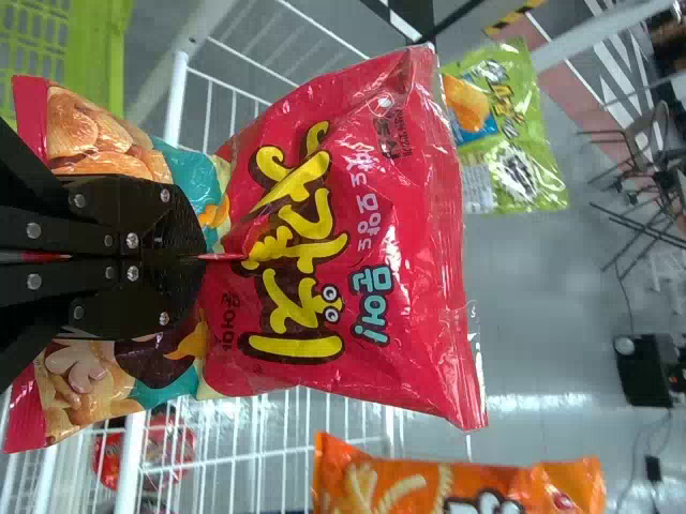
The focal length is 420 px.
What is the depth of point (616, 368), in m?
3.34
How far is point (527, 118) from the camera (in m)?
0.38
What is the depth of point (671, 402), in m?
3.19
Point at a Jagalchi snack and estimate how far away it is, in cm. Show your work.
Pixel: (354, 482)
Opposite edges: (313, 473), (601, 473)
Size in the image = 601 - 313 = 288 px
True size: about 22.6 cm
Depth = focal length * true size / size in the image = 420 * 22.6 / 288 = 33.0 cm
